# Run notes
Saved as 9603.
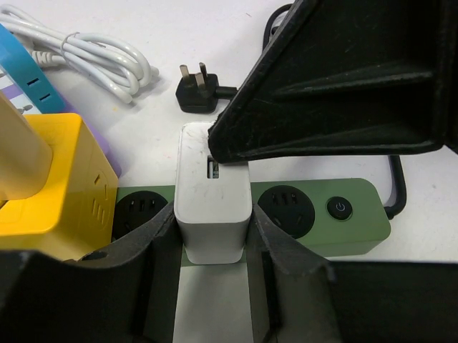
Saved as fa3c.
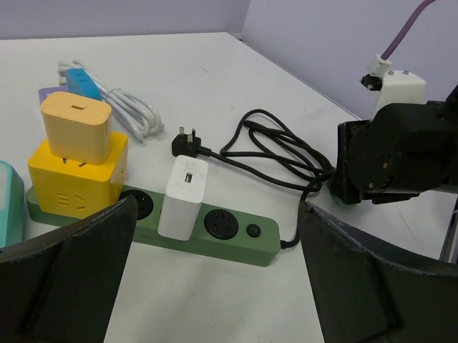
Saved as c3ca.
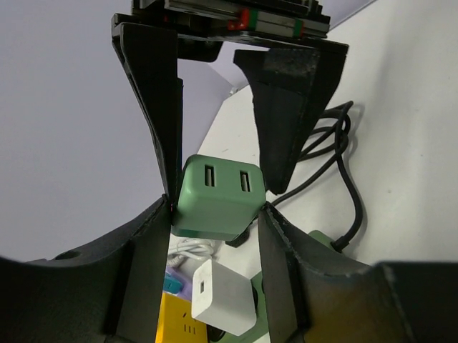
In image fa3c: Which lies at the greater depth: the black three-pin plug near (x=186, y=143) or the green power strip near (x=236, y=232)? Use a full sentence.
Of the two, the black three-pin plug near (x=186, y=143) and the green power strip near (x=236, y=232), the farther is the black three-pin plug.
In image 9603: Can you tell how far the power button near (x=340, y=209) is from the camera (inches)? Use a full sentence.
The estimated depth of the power button near (x=340, y=209) from the camera is 7.0 inches.
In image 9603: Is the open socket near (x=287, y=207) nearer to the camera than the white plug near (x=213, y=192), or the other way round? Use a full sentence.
Of the white plug near (x=213, y=192) and the open socket near (x=287, y=207), the one in front from the camera's view is the white plug.
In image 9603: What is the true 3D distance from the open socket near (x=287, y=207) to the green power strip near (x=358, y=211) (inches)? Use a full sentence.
Going straight from the open socket near (x=287, y=207) to the green power strip near (x=358, y=211) covers 1.8 inches.
